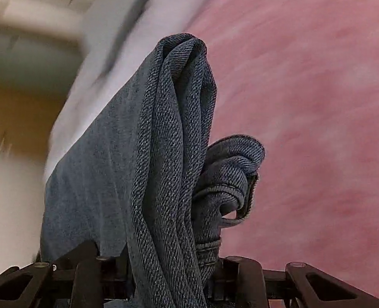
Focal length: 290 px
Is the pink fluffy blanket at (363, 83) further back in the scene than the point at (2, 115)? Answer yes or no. no
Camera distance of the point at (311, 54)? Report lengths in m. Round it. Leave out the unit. 0.39
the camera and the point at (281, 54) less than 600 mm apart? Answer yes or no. yes
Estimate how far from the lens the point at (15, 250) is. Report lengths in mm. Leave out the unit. 1860
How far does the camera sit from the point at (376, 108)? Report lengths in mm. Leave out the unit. 295
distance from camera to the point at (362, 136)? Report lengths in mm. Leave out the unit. 306
